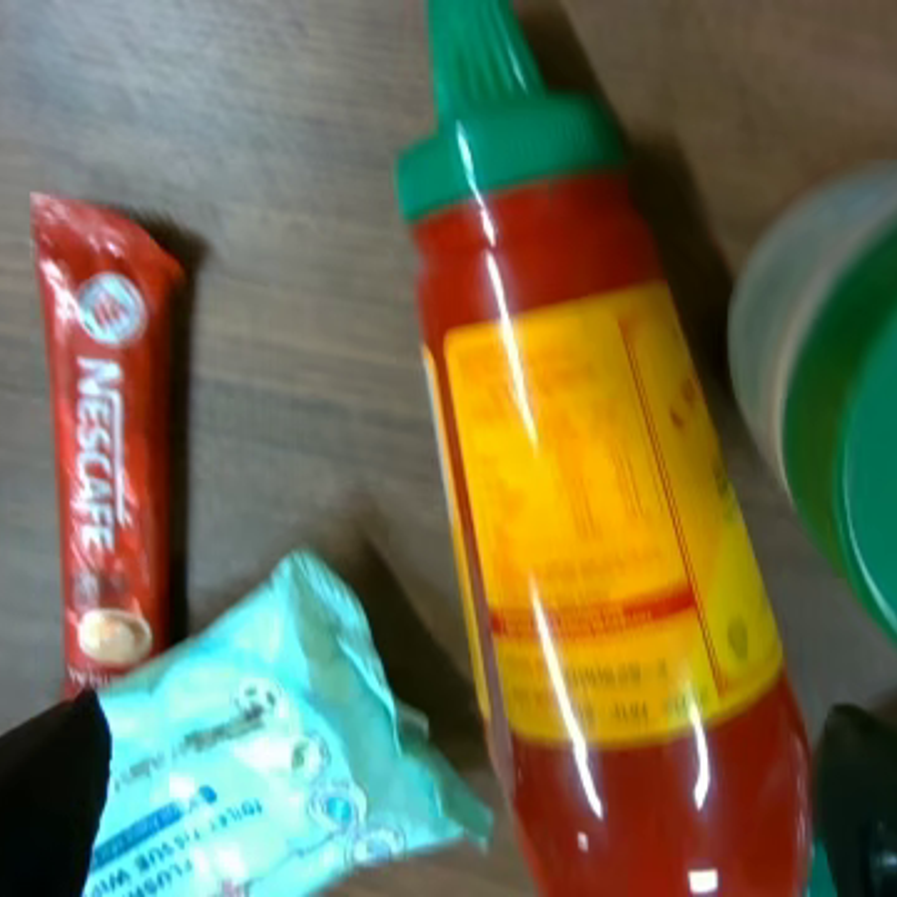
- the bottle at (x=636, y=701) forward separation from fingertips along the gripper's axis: 3.1 cm.
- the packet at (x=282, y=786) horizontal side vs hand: Left.
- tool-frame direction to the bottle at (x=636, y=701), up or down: Down.
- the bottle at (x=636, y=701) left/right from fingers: 2.9 cm to the right.
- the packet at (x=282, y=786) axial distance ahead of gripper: 6.2 cm.
